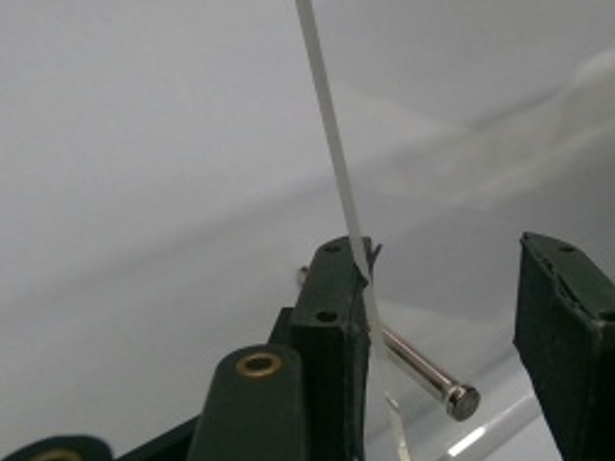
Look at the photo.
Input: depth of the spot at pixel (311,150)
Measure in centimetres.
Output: That's 19.0 cm.
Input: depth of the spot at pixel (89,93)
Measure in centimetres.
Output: That's 19.9 cm.
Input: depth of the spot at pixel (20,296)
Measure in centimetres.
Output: That's 15.3 cm.
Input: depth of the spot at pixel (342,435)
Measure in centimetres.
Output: That's 7.9 cm.
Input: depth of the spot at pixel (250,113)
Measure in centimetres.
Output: That's 19.9 cm.
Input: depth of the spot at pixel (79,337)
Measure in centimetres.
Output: That's 14.7 cm.
